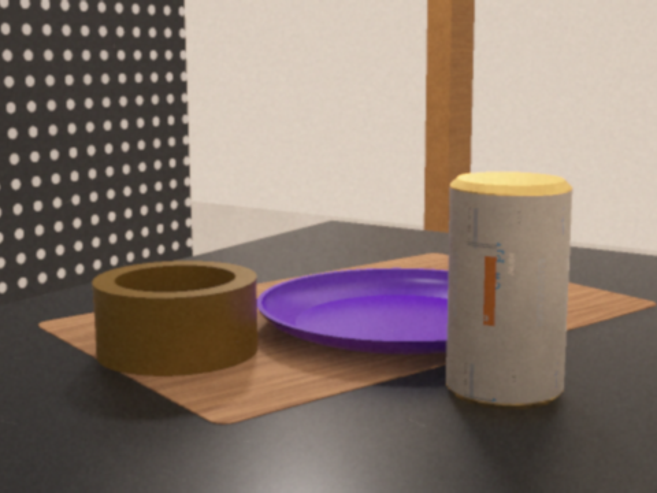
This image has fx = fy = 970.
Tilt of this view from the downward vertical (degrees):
79
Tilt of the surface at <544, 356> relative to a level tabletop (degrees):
90
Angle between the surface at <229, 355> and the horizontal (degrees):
90
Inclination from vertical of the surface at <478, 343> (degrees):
0
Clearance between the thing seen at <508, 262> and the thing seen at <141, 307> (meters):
0.128
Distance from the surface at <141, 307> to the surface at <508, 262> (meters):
0.216
